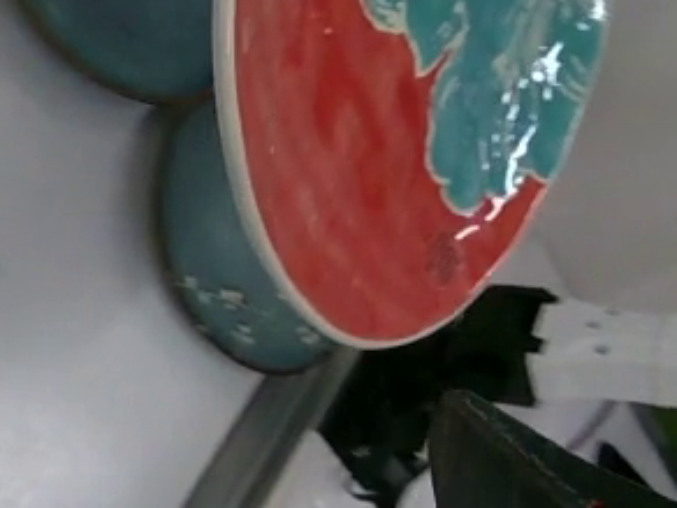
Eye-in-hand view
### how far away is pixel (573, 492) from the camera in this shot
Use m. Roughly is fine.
About 0.10 m

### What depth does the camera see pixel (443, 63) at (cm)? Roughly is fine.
About 30 cm

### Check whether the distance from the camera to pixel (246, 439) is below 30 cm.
No

